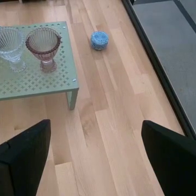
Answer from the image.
<question>Find: distance between gripper tips and the pale green perforated board at pixel (16,81). Answer in inches. No need to be exact. Answer in JSON.</question>
<answer>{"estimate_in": 13}</answer>
